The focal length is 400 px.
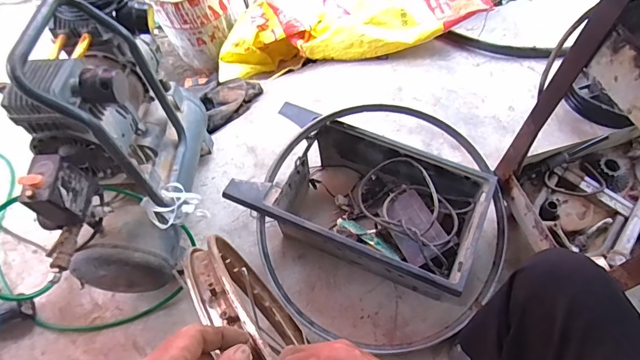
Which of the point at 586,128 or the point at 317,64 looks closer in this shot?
the point at 586,128

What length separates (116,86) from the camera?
642 millimetres

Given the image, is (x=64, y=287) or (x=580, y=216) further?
(x=64, y=287)

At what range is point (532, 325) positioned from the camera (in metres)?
0.389

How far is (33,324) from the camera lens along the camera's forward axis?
0.885 m

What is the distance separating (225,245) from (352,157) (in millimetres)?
460

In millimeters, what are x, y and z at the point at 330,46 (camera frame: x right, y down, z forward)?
(36, -409, 1253)

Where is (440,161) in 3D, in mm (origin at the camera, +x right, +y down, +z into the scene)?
(264, -39, 852)

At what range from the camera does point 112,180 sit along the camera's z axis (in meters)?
0.763

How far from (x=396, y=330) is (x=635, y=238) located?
0.528m

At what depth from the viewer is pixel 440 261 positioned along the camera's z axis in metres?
0.768

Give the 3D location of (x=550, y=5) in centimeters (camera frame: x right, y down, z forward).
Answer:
(81.2, -61.5, 135.9)

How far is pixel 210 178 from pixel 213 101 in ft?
0.812

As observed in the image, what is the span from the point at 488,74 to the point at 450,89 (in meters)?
0.145

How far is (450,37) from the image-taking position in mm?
1293

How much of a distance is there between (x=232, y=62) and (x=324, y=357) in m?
1.155

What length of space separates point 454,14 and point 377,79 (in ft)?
1.042

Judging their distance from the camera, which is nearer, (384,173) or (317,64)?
(384,173)

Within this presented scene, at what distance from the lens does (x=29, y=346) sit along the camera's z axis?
34.08 inches

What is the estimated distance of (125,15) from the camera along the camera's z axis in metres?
0.743

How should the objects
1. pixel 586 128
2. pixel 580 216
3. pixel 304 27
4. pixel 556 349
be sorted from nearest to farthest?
pixel 556 349 → pixel 580 216 → pixel 586 128 → pixel 304 27

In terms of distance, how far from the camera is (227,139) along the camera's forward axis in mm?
1132

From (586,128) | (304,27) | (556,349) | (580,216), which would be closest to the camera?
(556,349)
